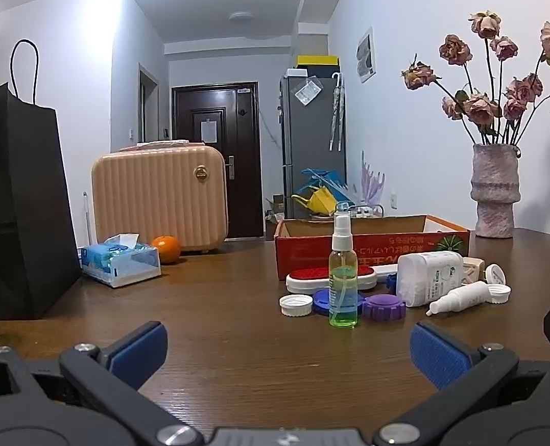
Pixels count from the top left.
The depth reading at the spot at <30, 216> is 1.5 ft.
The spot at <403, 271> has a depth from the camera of 1.5 ft.
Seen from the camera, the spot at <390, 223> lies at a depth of 2.7 ft.
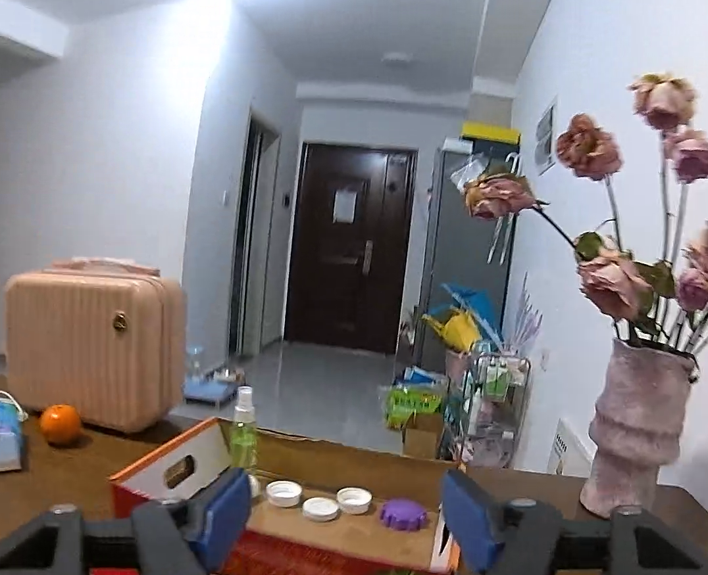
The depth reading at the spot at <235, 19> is 10.0 ft.
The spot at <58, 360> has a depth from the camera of 2.2 ft.
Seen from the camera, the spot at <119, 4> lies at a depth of 9.1 ft.
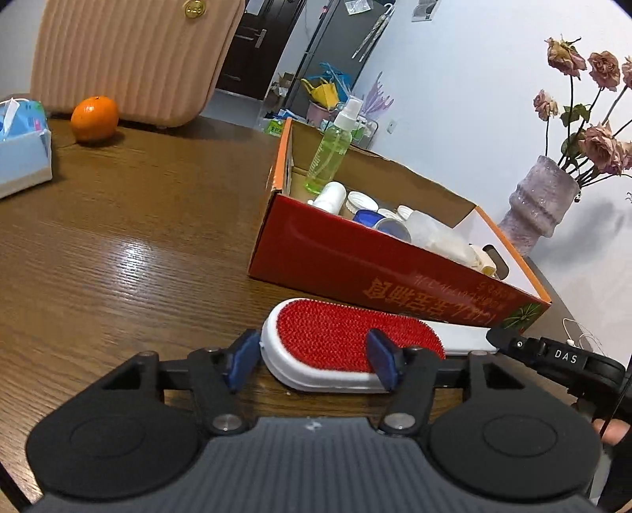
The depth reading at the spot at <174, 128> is 1.2 ft.
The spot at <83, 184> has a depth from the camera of 0.7 ft.
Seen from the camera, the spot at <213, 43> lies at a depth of 0.9 ft.
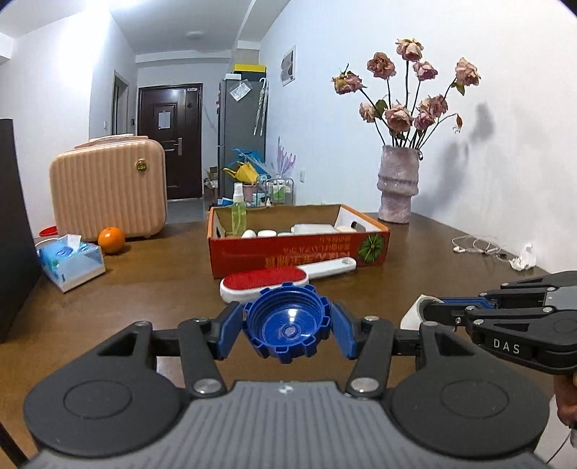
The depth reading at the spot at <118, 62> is 8.3 ft.
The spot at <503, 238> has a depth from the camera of 2.0 ft.
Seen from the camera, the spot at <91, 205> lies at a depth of 1.7 ft.
